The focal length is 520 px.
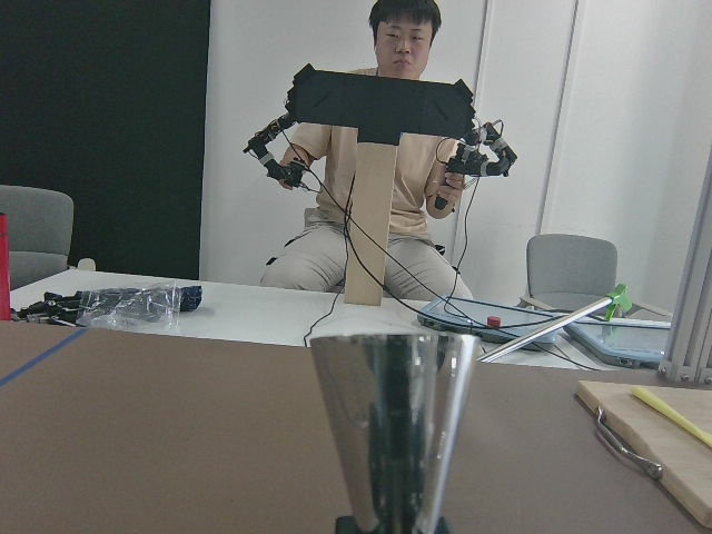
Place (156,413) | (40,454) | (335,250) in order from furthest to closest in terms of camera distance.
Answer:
(335,250)
(156,413)
(40,454)

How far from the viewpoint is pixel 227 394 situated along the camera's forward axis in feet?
1.735

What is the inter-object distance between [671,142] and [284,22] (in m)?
1.965

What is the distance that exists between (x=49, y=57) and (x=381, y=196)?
1831mm

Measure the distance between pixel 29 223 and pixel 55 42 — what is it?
833mm

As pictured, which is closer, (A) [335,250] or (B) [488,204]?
(A) [335,250]

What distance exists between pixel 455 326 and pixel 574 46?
1.943 m

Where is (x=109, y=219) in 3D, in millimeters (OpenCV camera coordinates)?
(-1125, -229, 2355)

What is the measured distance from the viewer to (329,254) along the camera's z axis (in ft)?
5.096

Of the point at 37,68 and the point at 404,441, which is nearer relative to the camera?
the point at 404,441

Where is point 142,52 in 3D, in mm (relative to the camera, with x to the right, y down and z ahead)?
(-926, -942, 2240)

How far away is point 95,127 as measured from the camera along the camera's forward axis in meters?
2.277

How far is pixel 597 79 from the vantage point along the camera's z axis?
2476 millimetres

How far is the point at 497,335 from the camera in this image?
1069 mm

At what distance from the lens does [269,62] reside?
237.0 centimetres

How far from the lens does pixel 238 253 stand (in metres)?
2.526

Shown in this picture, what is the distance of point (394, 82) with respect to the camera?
46.61 inches

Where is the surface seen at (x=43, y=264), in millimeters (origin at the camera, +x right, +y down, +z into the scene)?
(-1188, -22, 1962)

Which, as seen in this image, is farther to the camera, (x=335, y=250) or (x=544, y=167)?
(x=544, y=167)

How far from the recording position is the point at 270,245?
2.533 metres

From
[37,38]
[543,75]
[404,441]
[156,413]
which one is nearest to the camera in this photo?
[404,441]

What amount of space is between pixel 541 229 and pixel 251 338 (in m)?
1.990

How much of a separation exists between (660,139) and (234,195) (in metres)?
2.109
